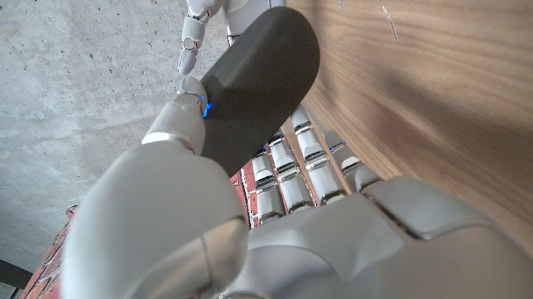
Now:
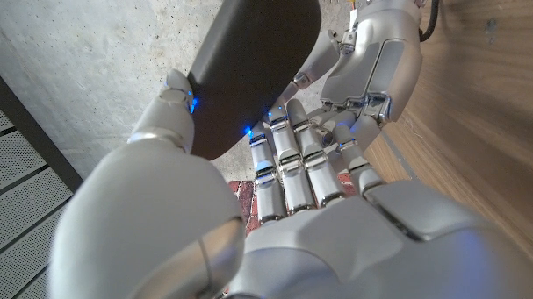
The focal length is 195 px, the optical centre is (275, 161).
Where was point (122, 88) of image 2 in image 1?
out of view
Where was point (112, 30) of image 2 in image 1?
out of view
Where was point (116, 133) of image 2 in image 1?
out of view
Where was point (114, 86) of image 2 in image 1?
out of view
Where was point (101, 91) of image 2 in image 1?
out of view
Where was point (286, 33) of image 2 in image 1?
moved
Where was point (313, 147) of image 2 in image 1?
on the gripper
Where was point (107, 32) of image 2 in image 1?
out of view
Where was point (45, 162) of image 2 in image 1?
out of view
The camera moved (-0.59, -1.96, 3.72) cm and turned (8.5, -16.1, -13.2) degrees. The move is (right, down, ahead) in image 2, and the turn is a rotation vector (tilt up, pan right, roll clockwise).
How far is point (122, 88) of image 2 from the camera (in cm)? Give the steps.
Match in image 1: out of view, so can't triangulate
Depth by eye: about 110.4 cm
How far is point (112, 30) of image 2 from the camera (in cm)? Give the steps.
Match in image 1: out of view, so can't triangulate
Depth by eye: about 91.6 cm
